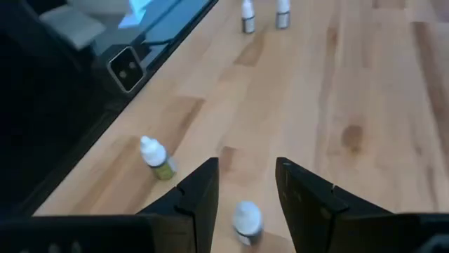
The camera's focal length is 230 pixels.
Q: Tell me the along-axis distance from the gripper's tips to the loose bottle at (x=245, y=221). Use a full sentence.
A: Projected onto the approach axis, the distance from the fingertips to the loose bottle at (x=245, y=221) comes to 10 millimeters.
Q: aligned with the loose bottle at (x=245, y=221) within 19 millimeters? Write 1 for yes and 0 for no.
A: 0
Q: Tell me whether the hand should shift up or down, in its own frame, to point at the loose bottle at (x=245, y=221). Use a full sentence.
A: To aim directly at the loose bottle at (x=245, y=221), the end effector must shift, in its own frame, down.
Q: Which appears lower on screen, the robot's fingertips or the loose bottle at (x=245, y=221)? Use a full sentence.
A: The loose bottle at (x=245, y=221) is lower in the 2D image.
